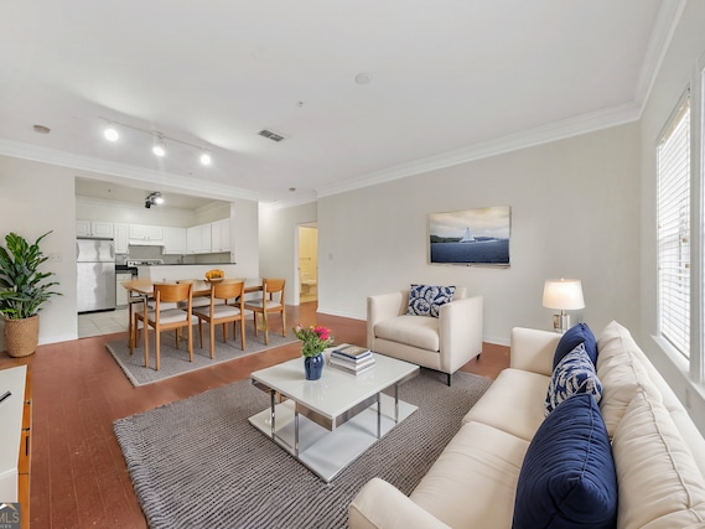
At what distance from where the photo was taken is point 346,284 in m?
5.52

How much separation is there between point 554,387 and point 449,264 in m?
2.97

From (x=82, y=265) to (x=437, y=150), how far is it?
265 inches

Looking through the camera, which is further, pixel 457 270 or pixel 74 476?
pixel 457 270

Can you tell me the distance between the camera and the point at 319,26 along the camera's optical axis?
1888mm

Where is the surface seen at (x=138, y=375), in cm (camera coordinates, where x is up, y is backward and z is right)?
(-104, -269, -201)

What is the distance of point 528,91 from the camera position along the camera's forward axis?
2.70 meters

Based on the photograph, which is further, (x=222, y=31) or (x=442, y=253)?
(x=442, y=253)

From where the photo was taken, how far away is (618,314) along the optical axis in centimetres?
315

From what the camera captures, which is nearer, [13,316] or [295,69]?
[295,69]

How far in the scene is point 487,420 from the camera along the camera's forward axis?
1437 millimetres

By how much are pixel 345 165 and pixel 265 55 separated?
8.24 feet

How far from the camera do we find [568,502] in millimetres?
619

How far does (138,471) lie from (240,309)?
2.13 m

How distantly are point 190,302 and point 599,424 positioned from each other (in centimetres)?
326

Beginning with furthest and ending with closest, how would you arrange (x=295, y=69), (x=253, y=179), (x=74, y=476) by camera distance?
(x=253, y=179)
(x=295, y=69)
(x=74, y=476)

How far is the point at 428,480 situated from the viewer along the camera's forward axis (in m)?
1.08

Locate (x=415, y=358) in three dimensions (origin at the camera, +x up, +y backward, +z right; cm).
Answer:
(-88, -282, 57)

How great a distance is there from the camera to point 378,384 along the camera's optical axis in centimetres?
180

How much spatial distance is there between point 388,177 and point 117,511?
463cm

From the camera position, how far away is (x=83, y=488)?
1.44m

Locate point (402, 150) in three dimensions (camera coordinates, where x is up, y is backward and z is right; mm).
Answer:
(1518, -4008, 638)

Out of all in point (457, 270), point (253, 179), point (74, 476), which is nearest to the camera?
point (74, 476)
